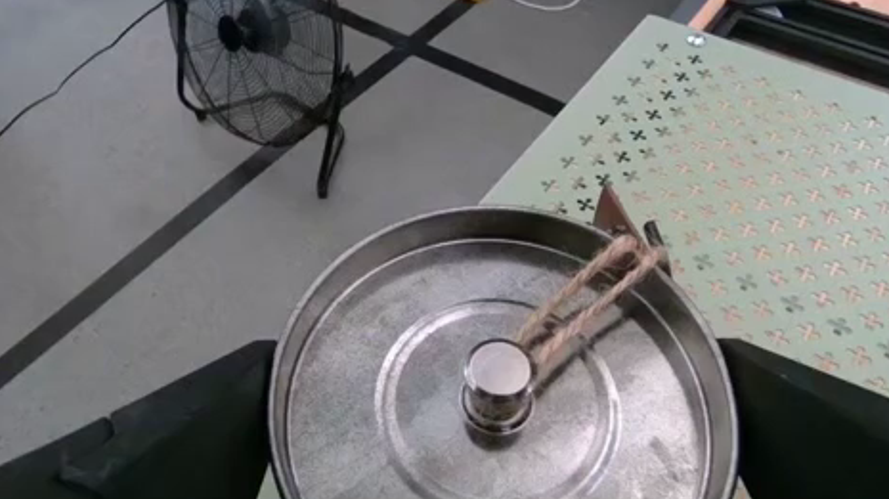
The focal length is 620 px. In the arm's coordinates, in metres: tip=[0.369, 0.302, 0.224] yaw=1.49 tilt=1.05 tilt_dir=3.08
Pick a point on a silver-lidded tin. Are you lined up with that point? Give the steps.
Silver-lidded tin: at (496, 392)
Going straight down, the gripper lands at: (502, 374)
Error right in the image ≈ -0.001 m
Error up in the image ≈ -0.009 m
Image right, in the arm's axes = (cos(yaw), sin(yaw)) = (cos(1.49), sin(1.49)) = (0.081, 0.997)
Image up, in the arm's axes = (-sin(yaw), cos(yaw)) = (-0.997, 0.081)
Move = error right · image right + error up · image up = -0.001 · (0.081, 0.997) + (-0.009) · (-0.997, 0.081) = (0.009, -0.002) m
New position = tip + move = (0.369, 0.302) + (0.009, -0.002) = (0.378, 0.300) m
Length of the move = √(0.009² + (-0.002)²) = 0.009 m
Lined up (within 0.02 m)? 0.009 < 0.02, so yes
